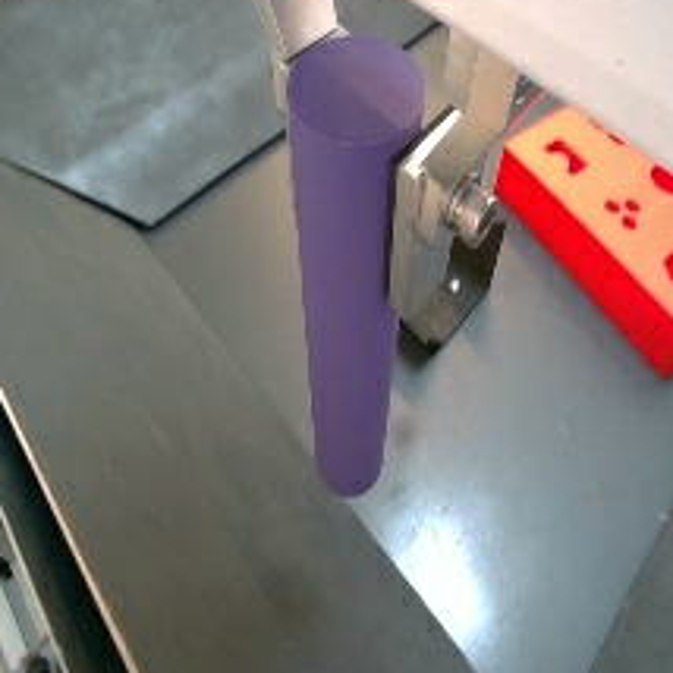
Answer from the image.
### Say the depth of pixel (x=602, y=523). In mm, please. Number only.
383

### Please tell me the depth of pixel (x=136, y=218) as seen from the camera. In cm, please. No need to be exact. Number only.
53

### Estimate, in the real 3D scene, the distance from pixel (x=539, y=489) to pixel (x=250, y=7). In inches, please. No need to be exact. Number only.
20

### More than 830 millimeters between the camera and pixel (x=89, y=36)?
No

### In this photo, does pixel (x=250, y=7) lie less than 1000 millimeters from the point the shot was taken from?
Yes

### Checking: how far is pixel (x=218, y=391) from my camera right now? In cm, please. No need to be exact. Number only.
39

